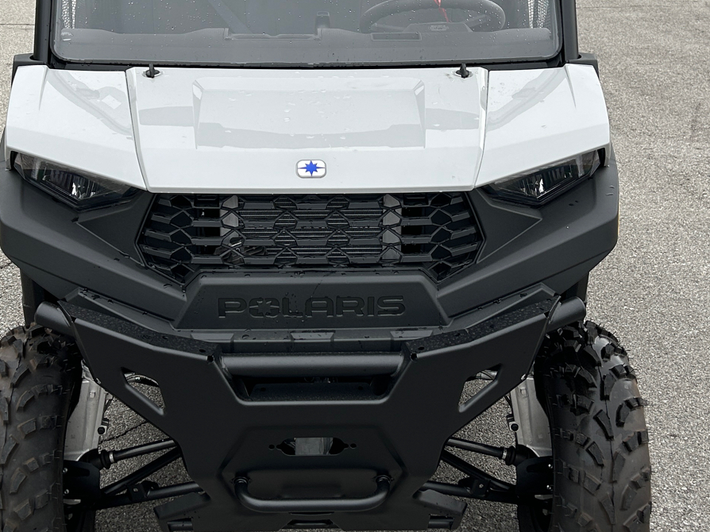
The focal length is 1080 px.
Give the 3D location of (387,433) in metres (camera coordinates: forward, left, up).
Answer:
(2.36, -0.07, -0.35)

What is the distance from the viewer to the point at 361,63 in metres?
2.71

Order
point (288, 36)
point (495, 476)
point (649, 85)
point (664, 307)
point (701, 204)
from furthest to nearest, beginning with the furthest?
point (649, 85), point (701, 204), point (664, 307), point (495, 476), point (288, 36)

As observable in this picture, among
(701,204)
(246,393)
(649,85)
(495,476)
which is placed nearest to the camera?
(246,393)

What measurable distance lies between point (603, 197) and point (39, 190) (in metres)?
1.32

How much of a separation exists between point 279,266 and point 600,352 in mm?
847

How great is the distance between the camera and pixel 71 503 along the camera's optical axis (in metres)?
2.72

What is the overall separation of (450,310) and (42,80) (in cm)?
118

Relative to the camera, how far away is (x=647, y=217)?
5521mm

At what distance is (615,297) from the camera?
4658 millimetres

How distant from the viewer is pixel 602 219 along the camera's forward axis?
8.17 feet

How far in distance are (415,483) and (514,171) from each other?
73cm

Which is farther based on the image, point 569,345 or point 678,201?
point 678,201

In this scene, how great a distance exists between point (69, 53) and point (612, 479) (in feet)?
5.57

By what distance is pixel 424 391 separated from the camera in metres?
2.33

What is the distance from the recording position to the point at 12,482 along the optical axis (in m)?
2.50

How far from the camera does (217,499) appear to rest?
2.50 meters

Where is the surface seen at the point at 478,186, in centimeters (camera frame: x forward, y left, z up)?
(236, -27, 17)

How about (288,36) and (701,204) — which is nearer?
(288,36)

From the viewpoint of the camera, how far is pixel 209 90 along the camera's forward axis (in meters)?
2.57

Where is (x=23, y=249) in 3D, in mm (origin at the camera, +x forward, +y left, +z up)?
(2434, 753, 38)

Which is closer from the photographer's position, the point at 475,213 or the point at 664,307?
the point at 475,213

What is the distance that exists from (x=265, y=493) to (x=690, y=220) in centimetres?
362
